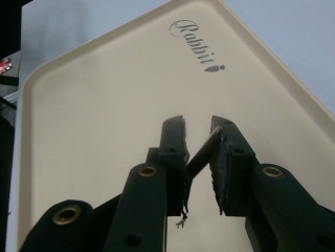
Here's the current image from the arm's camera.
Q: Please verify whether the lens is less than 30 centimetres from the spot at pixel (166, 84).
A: yes
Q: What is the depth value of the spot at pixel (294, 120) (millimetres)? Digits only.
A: 180
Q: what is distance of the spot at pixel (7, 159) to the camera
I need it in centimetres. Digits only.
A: 31.4
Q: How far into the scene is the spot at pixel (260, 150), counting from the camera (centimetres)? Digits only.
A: 17.6
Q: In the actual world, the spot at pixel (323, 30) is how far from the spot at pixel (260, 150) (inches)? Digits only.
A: 5.7
